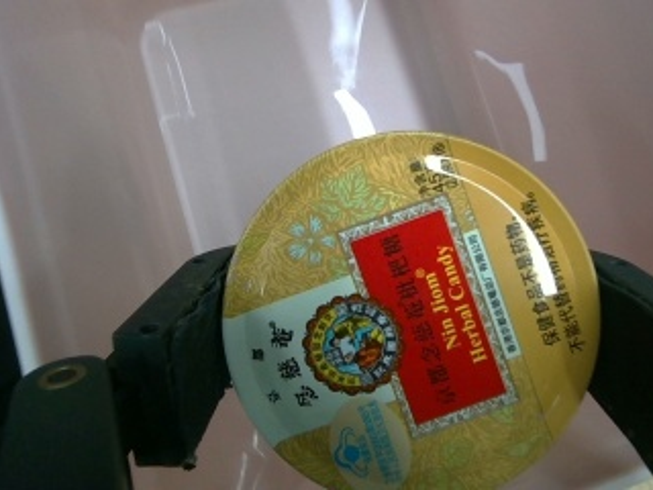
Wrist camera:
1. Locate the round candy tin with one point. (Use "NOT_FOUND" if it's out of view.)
(411,311)
